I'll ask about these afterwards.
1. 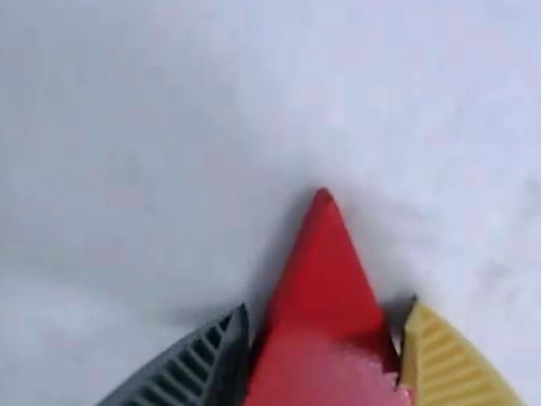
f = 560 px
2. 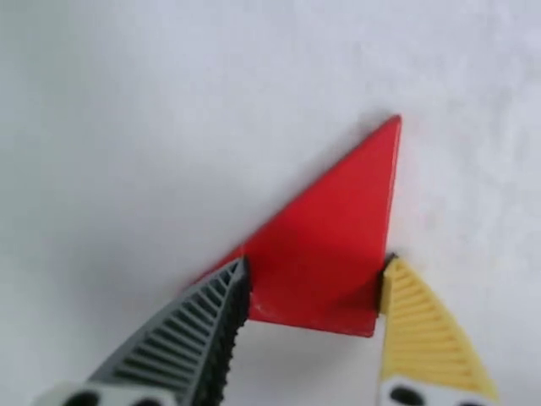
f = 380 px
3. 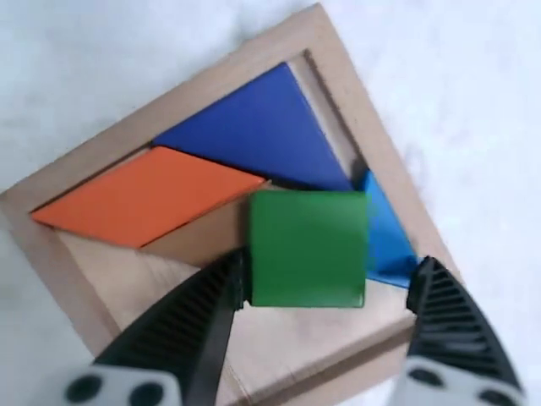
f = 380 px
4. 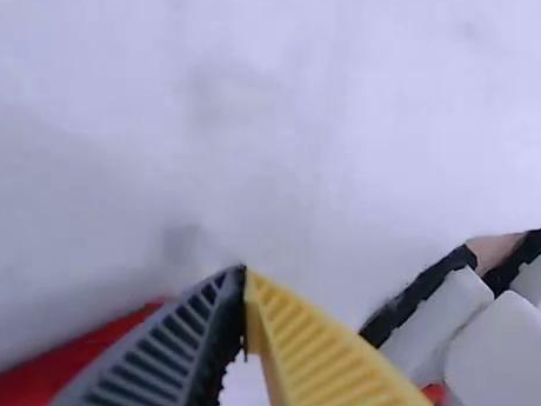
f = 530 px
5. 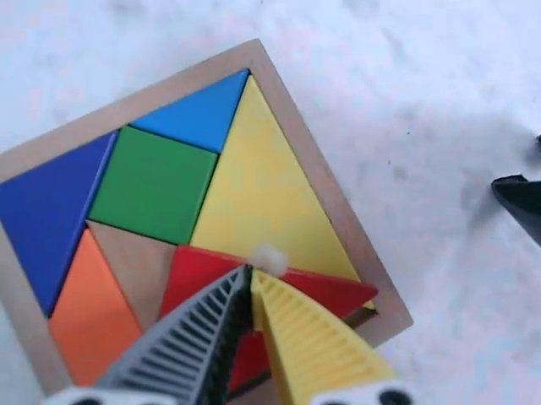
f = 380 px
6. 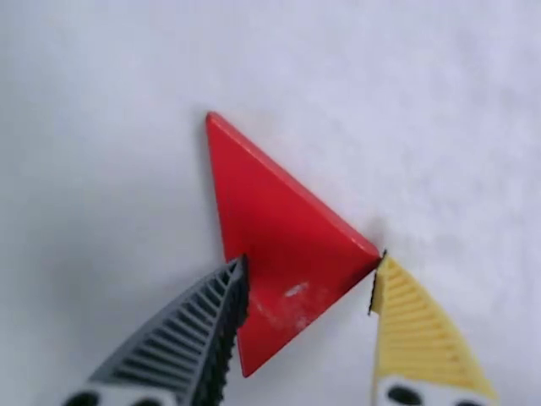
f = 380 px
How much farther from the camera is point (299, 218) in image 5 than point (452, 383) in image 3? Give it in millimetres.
68 mm.
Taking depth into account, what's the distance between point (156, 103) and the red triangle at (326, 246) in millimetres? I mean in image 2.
70 mm.
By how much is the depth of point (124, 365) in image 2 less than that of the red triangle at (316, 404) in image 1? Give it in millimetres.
39 mm.
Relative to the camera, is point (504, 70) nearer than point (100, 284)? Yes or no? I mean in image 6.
Yes.
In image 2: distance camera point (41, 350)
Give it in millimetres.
163 mm.
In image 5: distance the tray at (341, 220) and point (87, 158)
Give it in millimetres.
95 mm.
